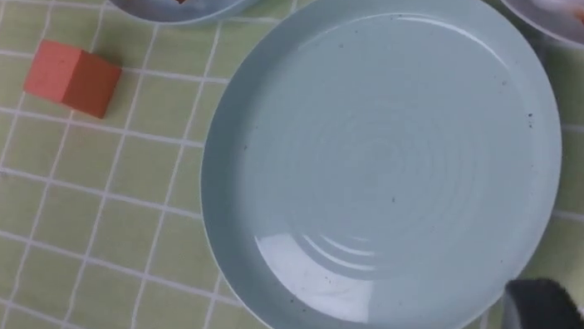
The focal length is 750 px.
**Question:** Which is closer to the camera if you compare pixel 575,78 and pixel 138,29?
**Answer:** Pixel 575,78.

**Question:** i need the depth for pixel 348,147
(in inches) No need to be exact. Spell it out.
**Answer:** Fifteen inches.

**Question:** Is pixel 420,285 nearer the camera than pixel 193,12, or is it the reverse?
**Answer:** Pixel 420,285.

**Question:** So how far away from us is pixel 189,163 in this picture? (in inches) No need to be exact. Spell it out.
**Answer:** Seventeen inches.

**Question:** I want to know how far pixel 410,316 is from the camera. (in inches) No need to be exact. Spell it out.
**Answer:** Fourteen inches.

